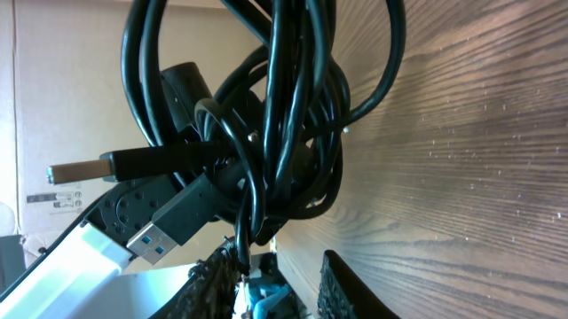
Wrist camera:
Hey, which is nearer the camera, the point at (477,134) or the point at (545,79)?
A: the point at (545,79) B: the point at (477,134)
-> A
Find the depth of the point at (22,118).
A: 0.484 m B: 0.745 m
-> B
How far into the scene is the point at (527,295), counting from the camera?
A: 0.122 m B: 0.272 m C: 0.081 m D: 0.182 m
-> D
